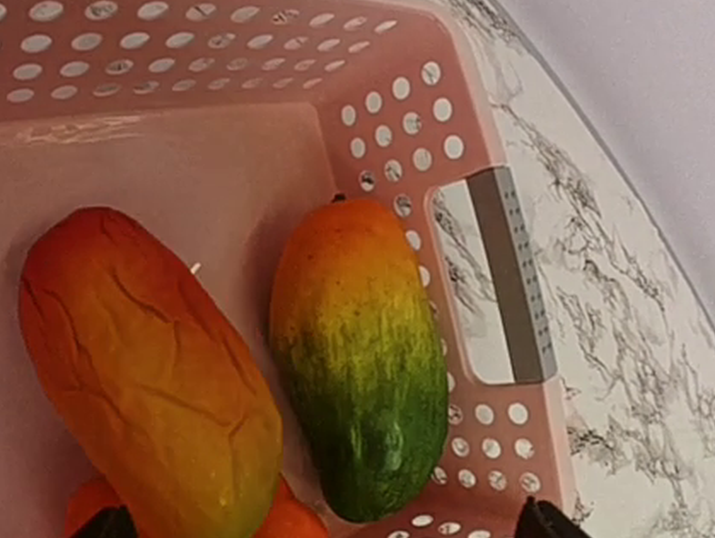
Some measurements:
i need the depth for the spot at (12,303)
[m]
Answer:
Roughly 0.164 metres from the viewpoint.
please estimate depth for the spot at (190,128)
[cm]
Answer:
Somewhere near 21.5 centimetres.
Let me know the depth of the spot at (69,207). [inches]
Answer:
Around 7.1 inches.
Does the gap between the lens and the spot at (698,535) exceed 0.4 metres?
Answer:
yes
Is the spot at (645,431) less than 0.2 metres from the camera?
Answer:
no
